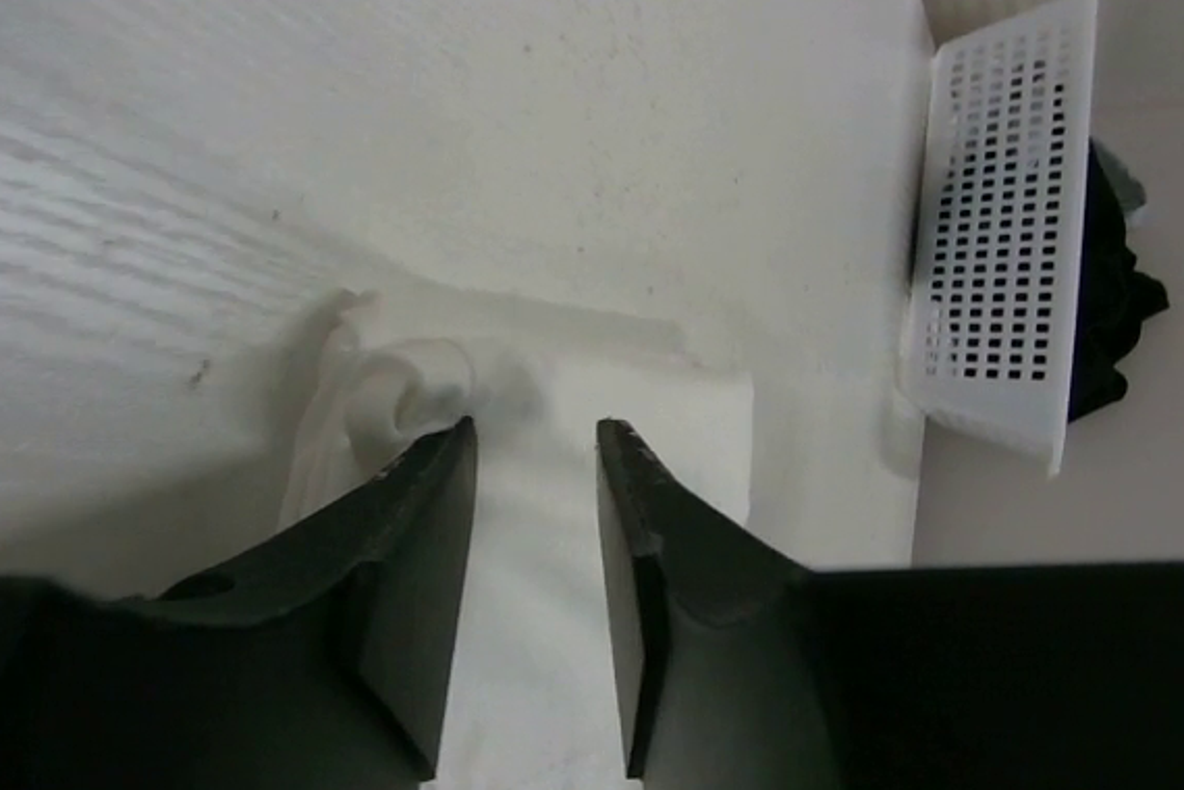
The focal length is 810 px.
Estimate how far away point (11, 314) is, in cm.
9.9
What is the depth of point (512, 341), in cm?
18.3
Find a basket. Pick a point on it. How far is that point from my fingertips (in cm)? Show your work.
Where the fingertips would meet: pixel (530, 436), depth ≈ 14.9 cm
Basket: pixel (989, 333), depth ≈ 54.1 cm
Forward = object depth - fingertip depth = 54.1 - 14.9 = 39.2 cm
Right of the fingertips ≈ 29.6 cm
Down from the fingertips ≈ -2.5 cm
Distance = sqrt(forward^2 + right^2 + down^2) = sqrt(39.2^2 + 29.6^2 + (-2.5)^2) = 49.2 cm
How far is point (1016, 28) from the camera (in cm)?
57.6
